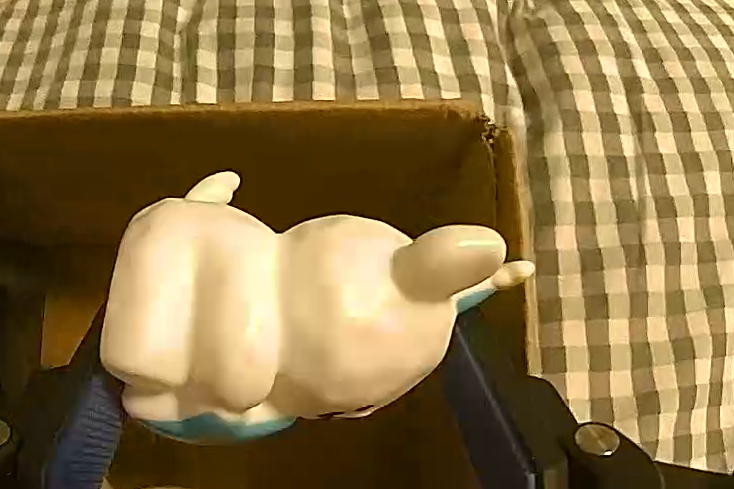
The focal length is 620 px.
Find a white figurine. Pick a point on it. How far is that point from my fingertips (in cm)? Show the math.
Where the fingertips would meet: pixel (297, 327), depth ≈ 12.9 cm
White figurine: pixel (241, 331), depth ≈ 9.0 cm
Ahead = object depth - fingertip depth = 9.0 - 12.9 = -3.9 cm
Right of the fingertips ≈ -0.9 cm
Down from the fingertips ≈ -1.0 cm
Distance = sqrt(ahead^2 + right^2 + down^2) = sqrt((-3.9)^2 + (-0.9)^2 + (-1.0)^2) = 4.1 cm
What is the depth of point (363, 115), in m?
0.130
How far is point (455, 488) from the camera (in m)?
0.137
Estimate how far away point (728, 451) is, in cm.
17.3
